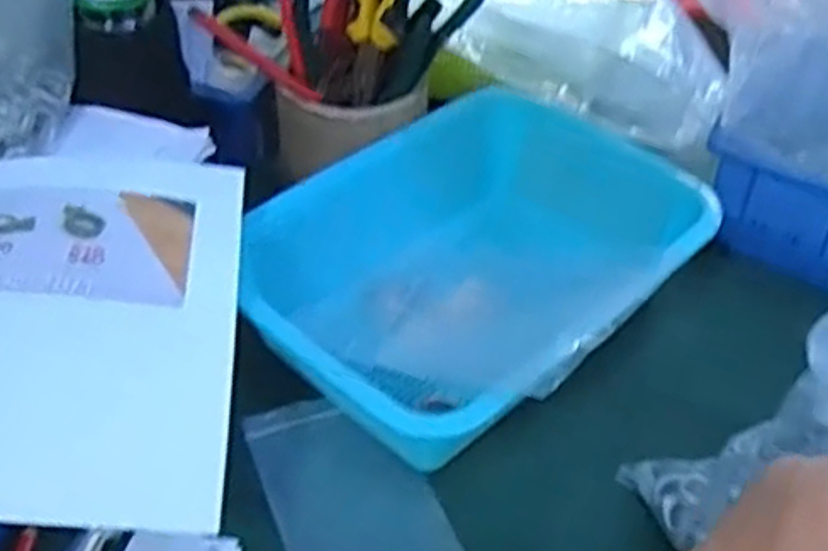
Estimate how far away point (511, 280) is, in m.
0.564
